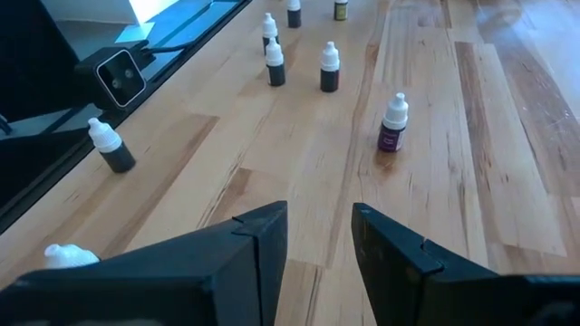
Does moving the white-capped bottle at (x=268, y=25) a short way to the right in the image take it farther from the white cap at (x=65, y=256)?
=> yes
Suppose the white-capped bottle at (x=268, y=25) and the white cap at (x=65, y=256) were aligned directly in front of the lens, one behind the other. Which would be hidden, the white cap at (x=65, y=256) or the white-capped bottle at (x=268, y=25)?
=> the white-capped bottle
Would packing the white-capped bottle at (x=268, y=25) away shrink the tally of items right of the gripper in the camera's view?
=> no
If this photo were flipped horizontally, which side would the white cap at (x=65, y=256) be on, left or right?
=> right
